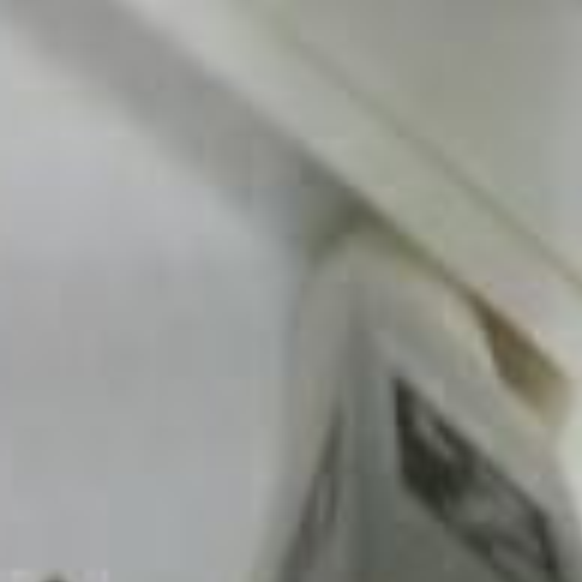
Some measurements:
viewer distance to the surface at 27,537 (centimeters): 16.6
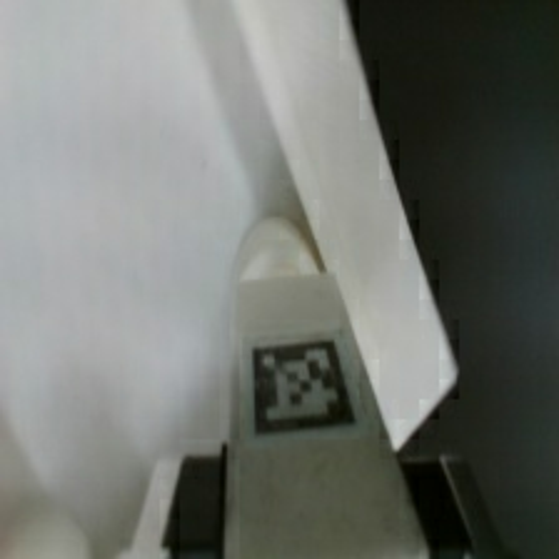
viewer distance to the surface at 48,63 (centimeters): 13.7
